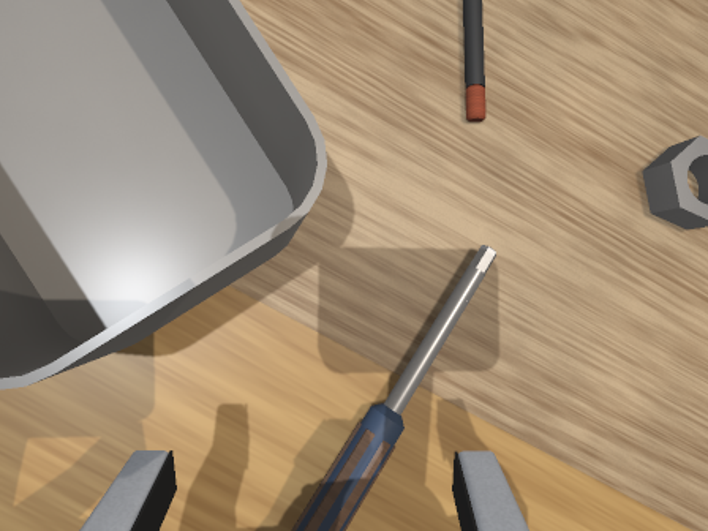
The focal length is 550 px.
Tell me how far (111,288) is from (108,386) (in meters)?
0.034

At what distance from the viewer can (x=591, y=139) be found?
23.1cm

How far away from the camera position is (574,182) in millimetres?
228

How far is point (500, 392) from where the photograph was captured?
0.713ft

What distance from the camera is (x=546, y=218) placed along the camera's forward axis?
225mm

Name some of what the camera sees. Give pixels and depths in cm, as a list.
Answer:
- screwdriver (376, 435): 19.3 cm
- bin (56, 112): 19.1 cm

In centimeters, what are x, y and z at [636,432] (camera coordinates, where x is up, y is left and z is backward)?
(-6.7, -11.4, -22.6)

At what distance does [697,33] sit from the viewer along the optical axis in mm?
244

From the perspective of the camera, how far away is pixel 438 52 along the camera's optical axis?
22.1cm

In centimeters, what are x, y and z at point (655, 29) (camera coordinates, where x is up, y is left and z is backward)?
(10.6, -13.5, -24.0)

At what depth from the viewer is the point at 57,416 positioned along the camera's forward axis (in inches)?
7.48

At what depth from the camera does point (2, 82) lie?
189 mm

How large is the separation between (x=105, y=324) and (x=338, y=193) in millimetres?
95
